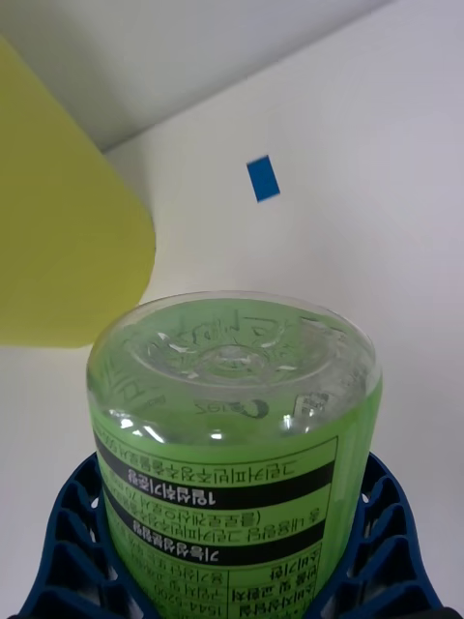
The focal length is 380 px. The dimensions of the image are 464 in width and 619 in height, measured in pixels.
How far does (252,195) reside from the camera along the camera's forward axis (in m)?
0.312

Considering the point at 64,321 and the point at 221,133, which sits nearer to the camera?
the point at 64,321

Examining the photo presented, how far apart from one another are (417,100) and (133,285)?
0.859ft

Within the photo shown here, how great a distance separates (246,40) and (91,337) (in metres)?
0.272

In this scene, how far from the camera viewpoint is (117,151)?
375mm

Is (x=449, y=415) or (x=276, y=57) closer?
(x=449, y=415)

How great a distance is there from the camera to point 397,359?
0.246 metres

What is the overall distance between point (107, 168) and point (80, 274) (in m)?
0.079

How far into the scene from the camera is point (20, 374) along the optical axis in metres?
0.341

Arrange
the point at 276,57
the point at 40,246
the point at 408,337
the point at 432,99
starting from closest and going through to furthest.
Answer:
the point at 40,246, the point at 408,337, the point at 432,99, the point at 276,57

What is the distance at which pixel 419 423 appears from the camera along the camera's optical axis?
23.2cm

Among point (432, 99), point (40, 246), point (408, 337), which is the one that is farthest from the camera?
point (432, 99)

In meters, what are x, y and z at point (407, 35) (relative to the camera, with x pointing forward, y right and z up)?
(0.304, 0.145, 0.224)

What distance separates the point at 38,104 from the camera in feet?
0.633

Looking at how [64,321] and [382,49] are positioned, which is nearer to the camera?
[64,321]

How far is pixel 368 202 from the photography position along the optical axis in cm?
27.9

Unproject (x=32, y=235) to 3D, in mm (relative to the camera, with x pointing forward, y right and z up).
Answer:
(201, -104, 41)

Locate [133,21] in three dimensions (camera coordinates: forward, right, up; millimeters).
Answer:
(270, -68, 209)

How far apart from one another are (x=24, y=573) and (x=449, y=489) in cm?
31.0

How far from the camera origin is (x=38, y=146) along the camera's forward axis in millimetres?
191

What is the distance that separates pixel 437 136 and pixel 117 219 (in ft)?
0.787

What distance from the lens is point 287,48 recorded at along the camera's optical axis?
323mm

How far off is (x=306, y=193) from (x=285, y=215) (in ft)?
0.077
